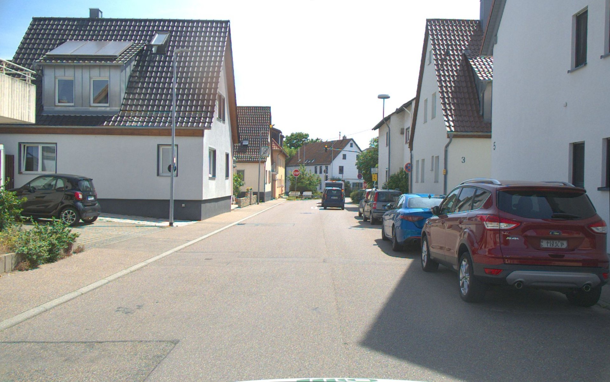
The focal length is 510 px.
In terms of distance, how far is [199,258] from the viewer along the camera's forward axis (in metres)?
11.4

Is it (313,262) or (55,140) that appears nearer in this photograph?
(313,262)

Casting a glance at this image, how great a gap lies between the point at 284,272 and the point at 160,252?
4.08 metres

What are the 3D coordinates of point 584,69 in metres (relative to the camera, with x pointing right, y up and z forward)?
(5.97, 2.45, 11.14)

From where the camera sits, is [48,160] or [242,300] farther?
[48,160]

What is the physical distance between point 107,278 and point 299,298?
11.9ft

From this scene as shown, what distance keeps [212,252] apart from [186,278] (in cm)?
385

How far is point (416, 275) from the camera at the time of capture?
9.42m

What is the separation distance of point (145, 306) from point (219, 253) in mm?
5507

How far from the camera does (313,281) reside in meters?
8.55

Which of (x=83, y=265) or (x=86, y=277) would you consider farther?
(x=83, y=265)

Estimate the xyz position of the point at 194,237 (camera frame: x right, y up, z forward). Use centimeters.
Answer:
(-353, -146, 1569)

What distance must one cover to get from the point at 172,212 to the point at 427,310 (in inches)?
551

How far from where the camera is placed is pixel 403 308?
6.72 m

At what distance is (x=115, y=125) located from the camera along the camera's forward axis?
885 inches

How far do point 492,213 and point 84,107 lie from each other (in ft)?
69.4

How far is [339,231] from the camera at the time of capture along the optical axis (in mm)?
18990

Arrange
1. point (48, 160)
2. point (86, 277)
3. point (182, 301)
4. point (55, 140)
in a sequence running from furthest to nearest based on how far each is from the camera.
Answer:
point (48, 160)
point (55, 140)
point (86, 277)
point (182, 301)

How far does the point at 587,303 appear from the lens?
701 centimetres

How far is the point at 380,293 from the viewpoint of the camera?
7571 mm

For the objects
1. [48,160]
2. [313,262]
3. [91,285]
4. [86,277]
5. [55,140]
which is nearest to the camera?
[91,285]

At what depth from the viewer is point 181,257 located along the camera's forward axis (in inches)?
460

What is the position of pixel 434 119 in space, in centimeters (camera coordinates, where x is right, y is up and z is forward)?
(597, 313, 2465)
